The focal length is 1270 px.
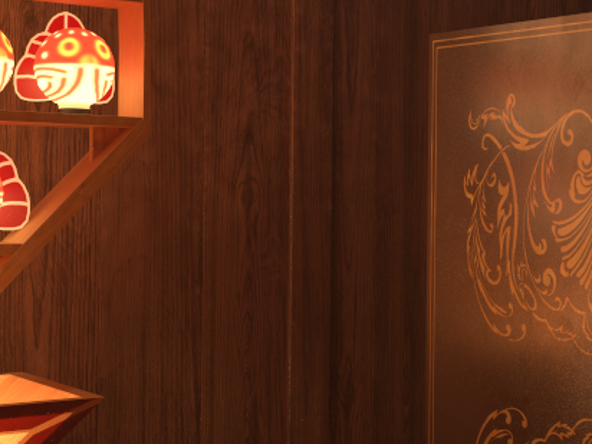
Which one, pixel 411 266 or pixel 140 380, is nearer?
pixel 140 380

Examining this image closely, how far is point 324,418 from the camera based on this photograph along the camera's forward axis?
127 inches

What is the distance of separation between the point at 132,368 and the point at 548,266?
119 centimetres

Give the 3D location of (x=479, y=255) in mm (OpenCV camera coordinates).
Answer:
(320, 57, 2210)

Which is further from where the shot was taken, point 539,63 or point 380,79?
point 380,79

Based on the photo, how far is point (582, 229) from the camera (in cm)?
203

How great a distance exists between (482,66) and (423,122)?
3.97ft

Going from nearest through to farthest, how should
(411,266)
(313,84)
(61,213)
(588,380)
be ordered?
1. (588,380)
2. (61,213)
3. (313,84)
4. (411,266)

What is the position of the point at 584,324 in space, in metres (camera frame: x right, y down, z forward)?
(0.46, 0.16, 2.03)

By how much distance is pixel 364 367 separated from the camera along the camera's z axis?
332cm

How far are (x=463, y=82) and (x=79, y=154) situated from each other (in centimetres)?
100

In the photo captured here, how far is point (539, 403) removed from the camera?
2.10m

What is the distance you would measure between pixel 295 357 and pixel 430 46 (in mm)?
1120

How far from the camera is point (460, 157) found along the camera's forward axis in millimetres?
2244

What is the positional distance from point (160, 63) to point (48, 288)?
581 millimetres

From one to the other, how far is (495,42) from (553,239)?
0.36 metres

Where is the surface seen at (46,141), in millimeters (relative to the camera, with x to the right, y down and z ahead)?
(-549, -178, 2814)

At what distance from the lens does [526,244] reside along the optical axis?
83.6 inches

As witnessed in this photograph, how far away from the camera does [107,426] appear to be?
115 inches

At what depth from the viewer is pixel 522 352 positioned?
7.00 ft

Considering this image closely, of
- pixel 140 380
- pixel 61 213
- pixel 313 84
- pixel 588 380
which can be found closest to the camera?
pixel 588 380

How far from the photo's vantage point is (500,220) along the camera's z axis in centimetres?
217

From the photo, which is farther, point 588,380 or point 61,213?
point 61,213
